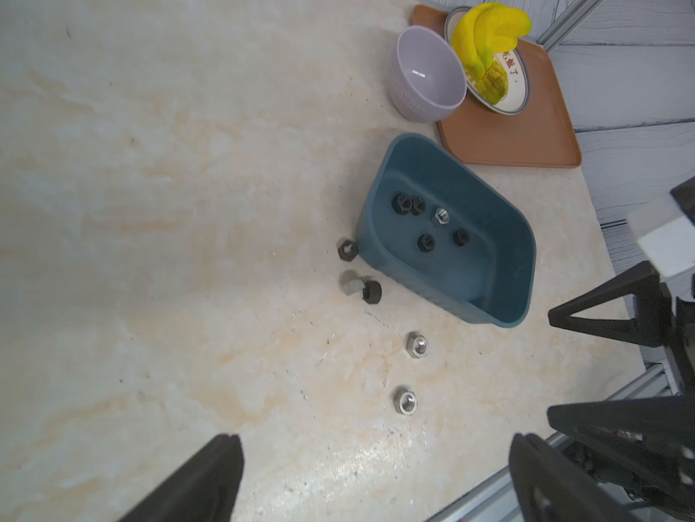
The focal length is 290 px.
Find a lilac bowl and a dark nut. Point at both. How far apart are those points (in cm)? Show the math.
Lilac bowl: at (428, 82), depth ≈ 43.2 cm
Dark nut: at (460, 236), depth ≈ 42.7 cm
Gap in the image plane ≈ 21.9 cm
Depth gap = 43.2 − 42.7 = 0.5 cm
Straight-line distance = √(gap in the image plane² + depth gap²) = √(21.9² + 0.5²) = 21.9 cm
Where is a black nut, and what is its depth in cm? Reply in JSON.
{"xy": [402, 203], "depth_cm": 39.0}
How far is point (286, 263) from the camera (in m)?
0.314
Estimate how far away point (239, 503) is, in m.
0.251
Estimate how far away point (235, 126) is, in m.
0.322
